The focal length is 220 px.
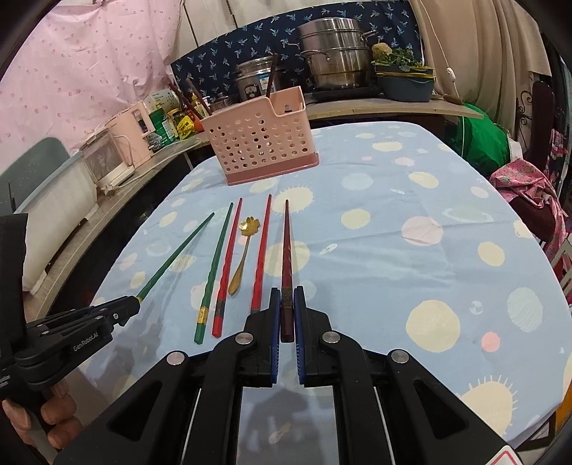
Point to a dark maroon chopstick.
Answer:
(287,250)

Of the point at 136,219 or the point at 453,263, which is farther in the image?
the point at 136,219

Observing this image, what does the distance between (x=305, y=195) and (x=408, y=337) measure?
0.762 ft

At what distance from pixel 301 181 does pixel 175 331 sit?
0.277 m

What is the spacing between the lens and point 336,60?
608mm

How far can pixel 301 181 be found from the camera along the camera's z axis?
347 mm

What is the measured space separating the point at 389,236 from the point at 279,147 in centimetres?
24.8

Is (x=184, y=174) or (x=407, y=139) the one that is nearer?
(x=407, y=139)

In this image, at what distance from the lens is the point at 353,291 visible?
0.184 metres

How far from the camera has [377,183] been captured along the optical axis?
28.8 cm

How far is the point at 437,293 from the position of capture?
15.4 cm

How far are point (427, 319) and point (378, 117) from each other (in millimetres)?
648

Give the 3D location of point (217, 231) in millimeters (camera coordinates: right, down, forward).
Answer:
(-101, -13, 311)

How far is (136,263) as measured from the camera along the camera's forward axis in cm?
31.6

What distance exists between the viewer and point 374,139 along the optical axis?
16.48 inches

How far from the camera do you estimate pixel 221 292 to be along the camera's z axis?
0.713 feet

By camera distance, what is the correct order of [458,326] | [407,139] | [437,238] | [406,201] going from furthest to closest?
[407,139], [406,201], [437,238], [458,326]

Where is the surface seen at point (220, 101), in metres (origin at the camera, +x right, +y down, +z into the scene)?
(-0.362, -0.748, 0.988)
